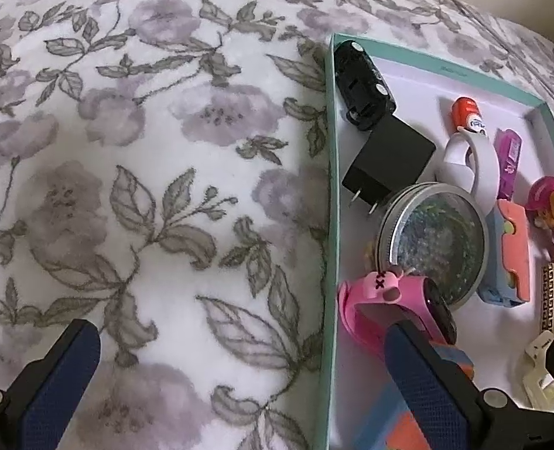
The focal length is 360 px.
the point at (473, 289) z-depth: 175 mm
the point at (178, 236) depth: 201 mm
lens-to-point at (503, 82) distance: 266 mm
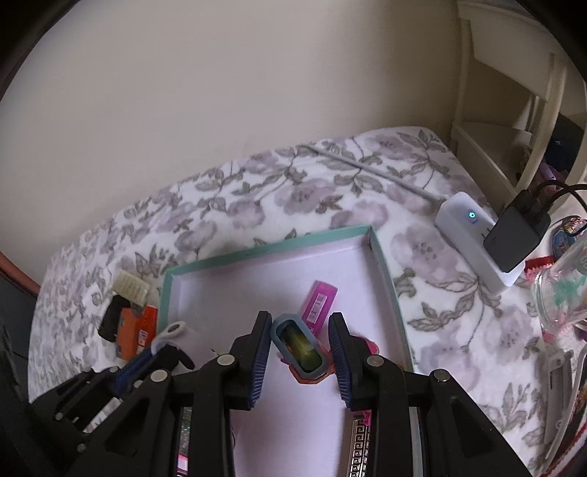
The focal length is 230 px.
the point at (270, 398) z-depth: 170 mm
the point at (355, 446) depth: 129 mm
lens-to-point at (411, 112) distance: 312 mm
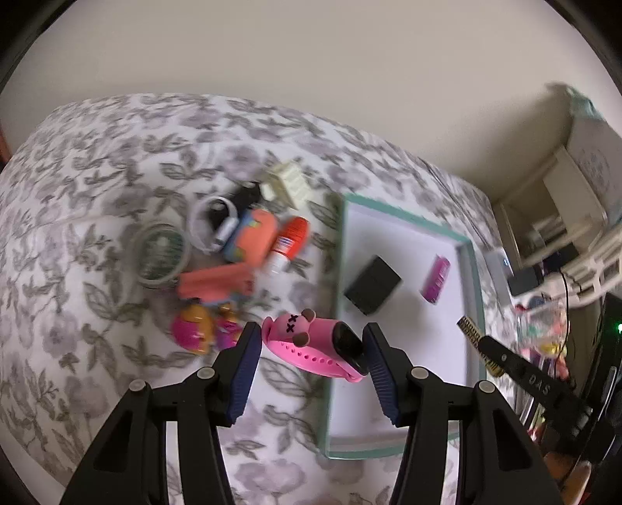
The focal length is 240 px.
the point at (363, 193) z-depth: 334 mm
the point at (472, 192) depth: 454 mm
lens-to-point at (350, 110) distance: 390 mm
